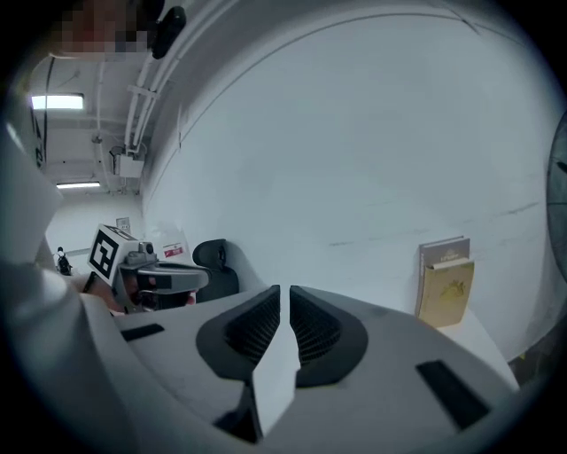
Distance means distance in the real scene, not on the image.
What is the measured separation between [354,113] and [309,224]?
0.435m

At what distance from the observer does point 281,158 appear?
1.709 feet

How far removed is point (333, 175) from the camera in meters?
0.428

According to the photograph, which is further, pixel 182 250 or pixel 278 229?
pixel 182 250

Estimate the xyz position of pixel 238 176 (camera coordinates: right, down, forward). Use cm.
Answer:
(-23.9, -24.3, 65.6)

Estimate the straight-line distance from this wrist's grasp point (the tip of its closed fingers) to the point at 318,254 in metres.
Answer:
0.407

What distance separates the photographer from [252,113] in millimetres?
565

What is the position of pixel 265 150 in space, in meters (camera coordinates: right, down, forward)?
(-0.086, -0.329, 0.554)

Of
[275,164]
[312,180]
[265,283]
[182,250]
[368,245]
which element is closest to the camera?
[368,245]

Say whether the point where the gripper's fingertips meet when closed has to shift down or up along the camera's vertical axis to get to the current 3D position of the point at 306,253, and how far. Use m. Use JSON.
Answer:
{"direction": "down", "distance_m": 0.063}

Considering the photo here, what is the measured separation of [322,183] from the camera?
1.482 ft

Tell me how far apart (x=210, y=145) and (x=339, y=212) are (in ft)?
3.001

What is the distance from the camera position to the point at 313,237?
19.26 inches

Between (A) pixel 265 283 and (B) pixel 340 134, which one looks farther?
(A) pixel 265 283

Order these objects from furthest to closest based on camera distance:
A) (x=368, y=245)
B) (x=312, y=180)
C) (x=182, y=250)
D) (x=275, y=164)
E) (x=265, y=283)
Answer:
1. (x=182, y=250)
2. (x=265, y=283)
3. (x=275, y=164)
4. (x=312, y=180)
5. (x=368, y=245)

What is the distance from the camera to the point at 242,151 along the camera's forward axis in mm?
624

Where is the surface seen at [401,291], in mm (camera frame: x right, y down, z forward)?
(397, 230, 338)

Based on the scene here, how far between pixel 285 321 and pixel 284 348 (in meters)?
0.221

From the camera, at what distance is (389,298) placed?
36.0cm

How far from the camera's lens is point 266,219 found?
59.4 cm

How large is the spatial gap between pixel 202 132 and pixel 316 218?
1070mm

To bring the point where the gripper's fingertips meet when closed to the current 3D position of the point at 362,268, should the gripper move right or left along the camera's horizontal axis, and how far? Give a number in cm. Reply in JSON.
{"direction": "right", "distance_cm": 27.3}

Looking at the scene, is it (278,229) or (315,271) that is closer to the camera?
(315,271)

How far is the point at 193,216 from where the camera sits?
0.974 m

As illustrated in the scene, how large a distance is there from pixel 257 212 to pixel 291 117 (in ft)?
1.455

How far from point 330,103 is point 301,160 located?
0.253 meters

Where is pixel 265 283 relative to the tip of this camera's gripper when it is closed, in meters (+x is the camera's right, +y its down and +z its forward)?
(-0.091, 0.250, 0.534)
